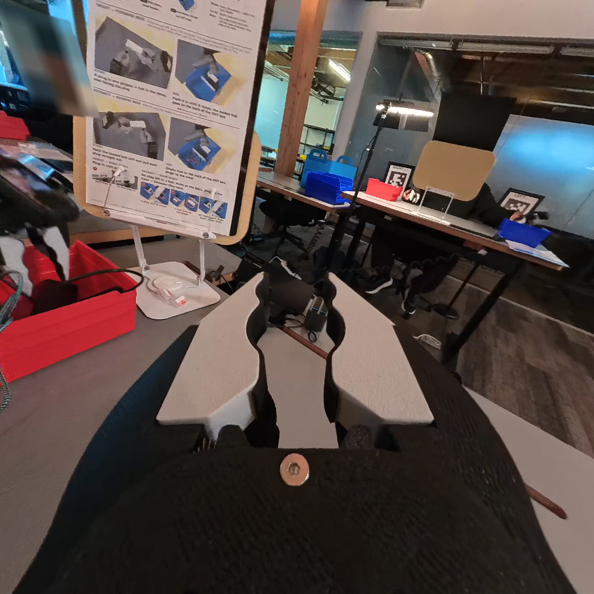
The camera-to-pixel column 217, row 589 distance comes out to 0.04 meters.
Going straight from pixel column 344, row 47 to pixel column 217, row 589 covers 4.90 meters.
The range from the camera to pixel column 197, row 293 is 0.61 meters.
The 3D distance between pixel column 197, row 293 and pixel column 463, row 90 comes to 4.11 meters.
